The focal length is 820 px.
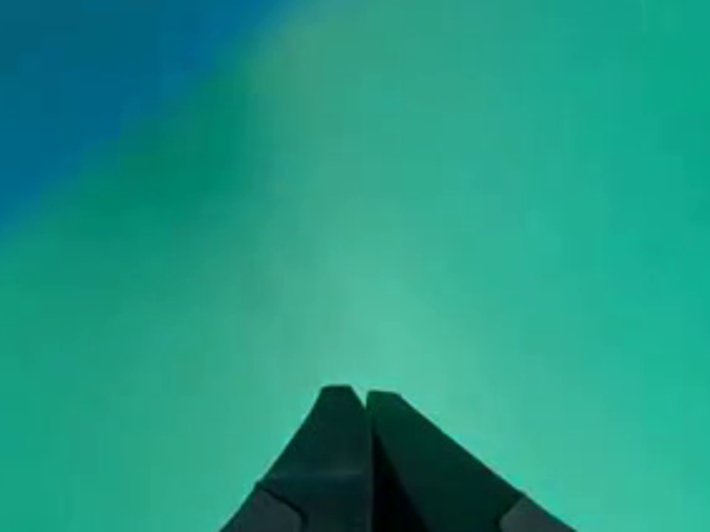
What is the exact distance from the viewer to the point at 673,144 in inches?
7.02

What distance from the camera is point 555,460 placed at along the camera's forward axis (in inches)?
7.77

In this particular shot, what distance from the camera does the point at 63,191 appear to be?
0.14 metres

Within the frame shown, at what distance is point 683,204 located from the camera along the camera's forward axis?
0.18 meters

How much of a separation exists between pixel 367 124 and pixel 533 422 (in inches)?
3.24

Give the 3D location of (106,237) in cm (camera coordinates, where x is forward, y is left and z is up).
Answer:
(14.9, 4.7, 0.5)

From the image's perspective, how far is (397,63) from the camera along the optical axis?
0.508 ft

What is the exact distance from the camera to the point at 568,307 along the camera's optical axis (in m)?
0.18

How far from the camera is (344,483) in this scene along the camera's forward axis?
76 mm

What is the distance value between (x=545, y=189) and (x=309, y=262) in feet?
0.17

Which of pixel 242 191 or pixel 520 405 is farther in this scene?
pixel 520 405

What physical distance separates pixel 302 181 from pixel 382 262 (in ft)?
0.08

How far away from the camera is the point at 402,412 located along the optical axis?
0.10 meters

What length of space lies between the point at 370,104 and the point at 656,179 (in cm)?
6.7

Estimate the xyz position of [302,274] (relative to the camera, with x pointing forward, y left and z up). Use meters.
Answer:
(0.162, 0.011, -0.002)

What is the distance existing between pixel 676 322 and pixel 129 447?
5.00 inches

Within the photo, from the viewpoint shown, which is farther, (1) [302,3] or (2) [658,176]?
(2) [658,176]

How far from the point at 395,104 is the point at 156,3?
4.8cm

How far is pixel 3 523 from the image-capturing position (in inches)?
6.29

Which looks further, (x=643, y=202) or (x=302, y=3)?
(x=643, y=202)

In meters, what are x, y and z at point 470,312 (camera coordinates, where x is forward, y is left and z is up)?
(0.177, -0.024, -0.010)
